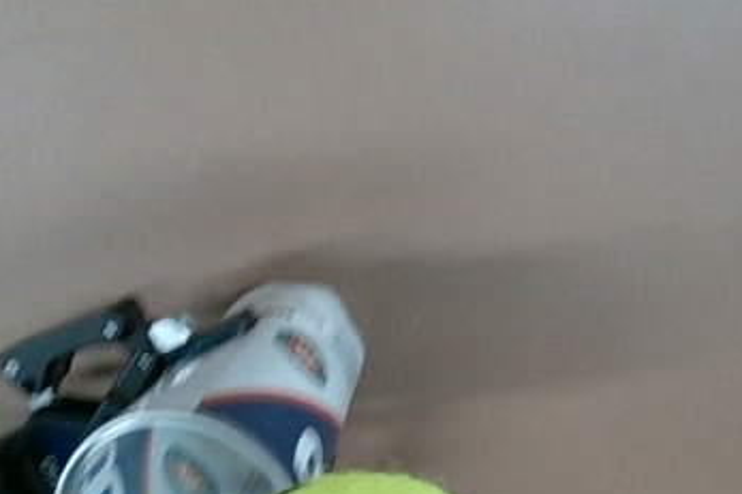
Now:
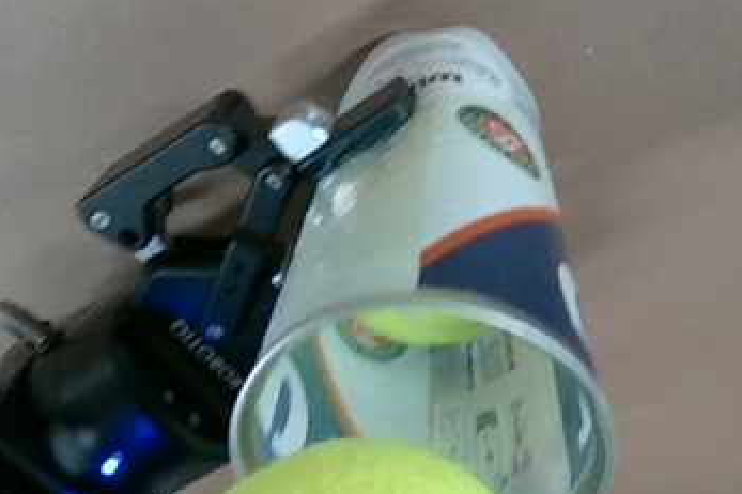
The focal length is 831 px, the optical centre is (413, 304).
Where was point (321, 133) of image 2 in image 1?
[185, 334]
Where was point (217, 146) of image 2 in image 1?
[110, 328]
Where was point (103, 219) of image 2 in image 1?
[14, 366]
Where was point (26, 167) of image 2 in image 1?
out of view
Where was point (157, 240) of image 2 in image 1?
[49, 391]
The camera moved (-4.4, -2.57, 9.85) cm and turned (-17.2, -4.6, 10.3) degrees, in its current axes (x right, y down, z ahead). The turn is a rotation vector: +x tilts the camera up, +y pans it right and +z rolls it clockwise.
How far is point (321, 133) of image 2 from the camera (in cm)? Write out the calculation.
Match in image 1: (185, 334)
Lens distortion: small
With the camera's turn undone = (185, 334) rotated by (17.2, 4.6, -10.3) degrees = (237, 118)
Parallax in x = 237 - 321 = -84 px
Pixels from centre = 237 - 413 = -176 px
Depth = (focal length · move right - pixels from centre · move ahead) / parallax = (831 · (-4.4) - (-176) · 9.85) / (-84) = (-3656.4 - (-1733.6)) / (-84) = -1922.8 / (-84) = 22.9 cm
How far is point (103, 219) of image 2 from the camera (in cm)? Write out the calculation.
Match in image 1: (14, 366)
Lens distortion: small
With the camera's turn undone = (14, 366) rotated by (17.2, 4.6, -10.3) degrees = (84, 181)
Parallax in y = 181 - 219 = -38 px
Pixels from centre = 181 - 304 = -123 px
Depth = (focal length · move down - pixels from centre · move ahead) / parallax = (831 · (-2.57) - (-123) · 9.85) / (-38) = (-2135.67 - (-1211.55)) / (-38) = -924.12 / (-38) = 24.3 cm
